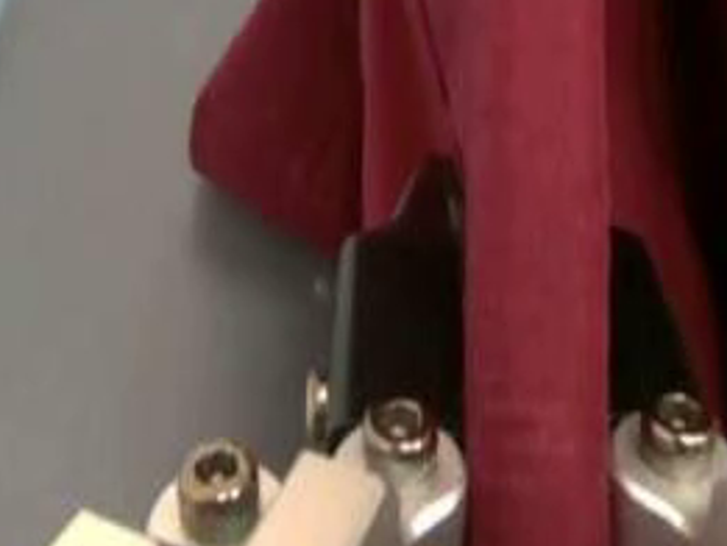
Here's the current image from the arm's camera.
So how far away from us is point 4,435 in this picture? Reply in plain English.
Estimated at 21.8 inches.
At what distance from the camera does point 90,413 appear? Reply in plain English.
I'd say 21.8 inches.
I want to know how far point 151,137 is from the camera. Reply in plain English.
I'd say 25.2 inches.
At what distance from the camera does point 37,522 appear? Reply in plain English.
Approximately 20.7 inches.
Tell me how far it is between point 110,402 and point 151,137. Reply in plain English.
roughly 6.1 inches
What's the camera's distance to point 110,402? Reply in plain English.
About 21.8 inches.
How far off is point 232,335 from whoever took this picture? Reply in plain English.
22.0 inches, roughly.
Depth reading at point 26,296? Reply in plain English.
Roughly 23.4 inches from the viewpoint.
